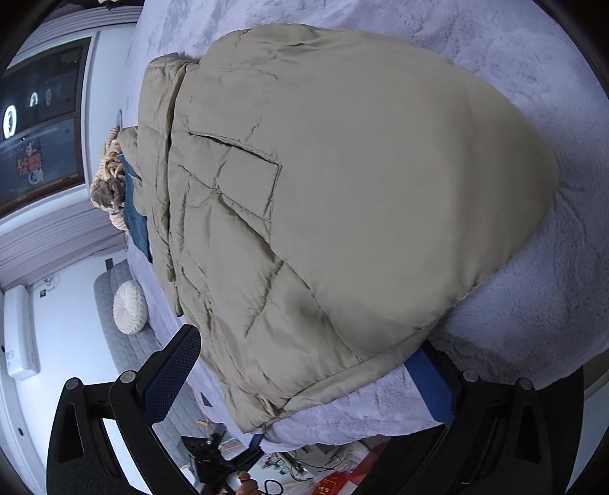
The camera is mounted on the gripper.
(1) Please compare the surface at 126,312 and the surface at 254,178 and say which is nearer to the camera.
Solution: the surface at 254,178
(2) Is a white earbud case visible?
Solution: no
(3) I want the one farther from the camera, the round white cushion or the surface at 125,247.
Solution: the surface at 125,247
